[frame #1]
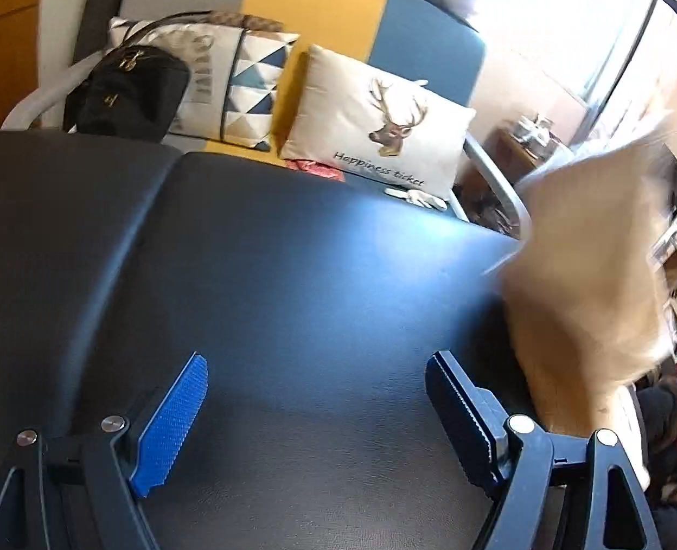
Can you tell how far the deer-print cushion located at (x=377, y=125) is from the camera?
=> The distance between the lens and the deer-print cushion located at (x=377, y=125) is 81 centimetres.
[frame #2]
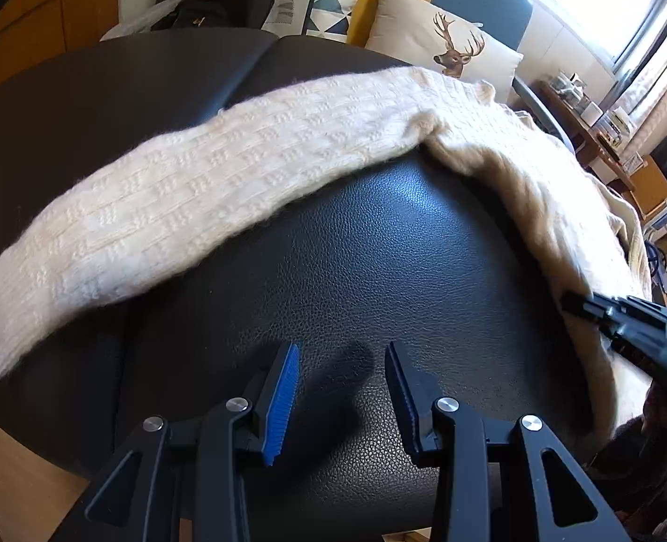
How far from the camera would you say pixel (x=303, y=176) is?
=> The distance between the lens and pixel (x=303, y=176) is 17 centimetres.
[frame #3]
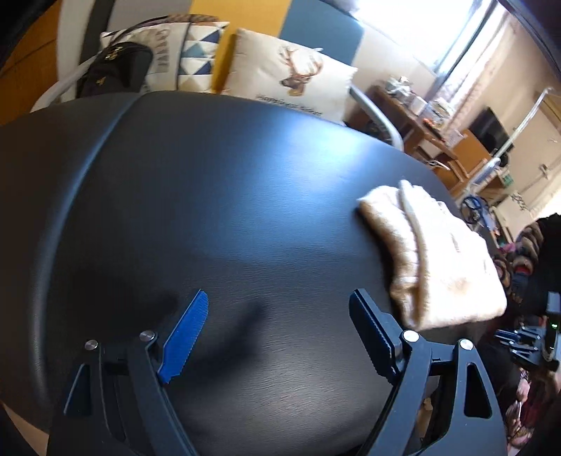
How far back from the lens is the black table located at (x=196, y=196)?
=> The black table located at (x=196, y=196) lies at roughly 25 centimetres from the camera.
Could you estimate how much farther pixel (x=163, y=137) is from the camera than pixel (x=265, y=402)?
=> The additional distance from the camera to pixel (x=163, y=137), beyond pixel (x=265, y=402), is 13 centimetres.
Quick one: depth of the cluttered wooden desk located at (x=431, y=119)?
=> The cluttered wooden desk located at (x=431, y=119) sits 96 centimetres from the camera.
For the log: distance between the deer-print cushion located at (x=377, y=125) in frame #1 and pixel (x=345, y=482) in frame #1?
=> The straight-line distance between the deer-print cushion located at (x=377, y=125) in frame #1 and pixel (x=345, y=482) in frame #1 is 80 centimetres.
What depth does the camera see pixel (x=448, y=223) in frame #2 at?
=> The distance between the lens and pixel (x=448, y=223) in frame #2 is 19 centimetres.
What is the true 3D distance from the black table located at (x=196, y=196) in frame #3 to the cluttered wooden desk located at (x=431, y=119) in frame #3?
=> The direct distance between the black table located at (x=196, y=196) in frame #3 and the cluttered wooden desk located at (x=431, y=119) in frame #3 works out to 145 centimetres.
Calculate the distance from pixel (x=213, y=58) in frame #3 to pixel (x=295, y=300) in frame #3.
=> Pixel (x=213, y=58) in frame #3 and pixel (x=295, y=300) in frame #3 are 82 centimetres apart.
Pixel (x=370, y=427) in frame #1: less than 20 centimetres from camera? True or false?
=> false
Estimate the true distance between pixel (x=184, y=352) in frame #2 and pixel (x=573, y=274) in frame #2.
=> distance from pixel (x=184, y=352) in frame #2 to pixel (x=573, y=274) in frame #2 is roughly 25 centimetres
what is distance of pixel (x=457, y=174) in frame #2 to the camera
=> From the lens, pixel (x=457, y=174) in frame #2 is about 22 centimetres away.
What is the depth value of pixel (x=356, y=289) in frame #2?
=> The z-distance from the camera to pixel (x=356, y=289) in frame #2 is 15 centimetres.
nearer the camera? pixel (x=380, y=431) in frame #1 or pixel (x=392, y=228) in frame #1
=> Of the two, pixel (x=380, y=431) in frame #1 and pixel (x=392, y=228) in frame #1, the one nearest the camera is pixel (x=380, y=431) in frame #1.
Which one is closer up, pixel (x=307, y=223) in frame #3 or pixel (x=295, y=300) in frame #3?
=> Comparing how far pixel (x=307, y=223) in frame #3 and pixel (x=295, y=300) in frame #3 are from the camera, the nearer is pixel (x=295, y=300) in frame #3.
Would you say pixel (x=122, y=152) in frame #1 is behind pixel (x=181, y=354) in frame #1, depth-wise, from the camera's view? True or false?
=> true
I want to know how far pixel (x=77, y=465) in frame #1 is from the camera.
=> From where the picture was taken, pixel (x=77, y=465) in frame #1 is about 5 centimetres away.
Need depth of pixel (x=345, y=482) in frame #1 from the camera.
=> The scene depth at pixel (x=345, y=482) in frame #1 is 25 centimetres.
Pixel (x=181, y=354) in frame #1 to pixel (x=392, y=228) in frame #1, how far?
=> Pixel (x=181, y=354) in frame #1 and pixel (x=392, y=228) in frame #1 are 34 centimetres apart.
